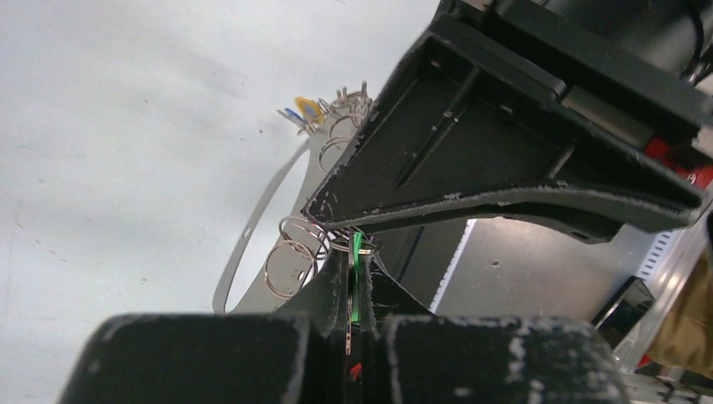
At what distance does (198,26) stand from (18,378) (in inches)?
15.52

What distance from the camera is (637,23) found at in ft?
0.381

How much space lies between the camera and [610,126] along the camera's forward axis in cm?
11.3

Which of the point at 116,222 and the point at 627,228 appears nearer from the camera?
the point at 116,222

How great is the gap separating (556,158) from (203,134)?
0.325 metres

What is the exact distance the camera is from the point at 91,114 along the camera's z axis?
323 millimetres

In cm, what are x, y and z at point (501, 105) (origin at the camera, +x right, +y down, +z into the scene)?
(4.8, -3.3, 12.2)

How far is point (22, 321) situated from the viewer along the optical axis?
352 millimetres

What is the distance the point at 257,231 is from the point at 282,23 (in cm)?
21.2

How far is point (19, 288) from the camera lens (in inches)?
13.53

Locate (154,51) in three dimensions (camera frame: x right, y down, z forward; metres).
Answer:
(-0.185, -0.136, 0.324)

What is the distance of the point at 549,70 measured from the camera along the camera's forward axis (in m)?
0.118

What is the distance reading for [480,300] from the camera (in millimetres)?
504

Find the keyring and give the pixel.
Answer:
(291, 269)

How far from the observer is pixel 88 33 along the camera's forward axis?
0.307 m

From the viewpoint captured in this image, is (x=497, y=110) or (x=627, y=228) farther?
(x=627, y=228)

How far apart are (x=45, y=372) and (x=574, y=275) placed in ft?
2.215

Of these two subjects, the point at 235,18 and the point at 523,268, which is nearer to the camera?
the point at 235,18
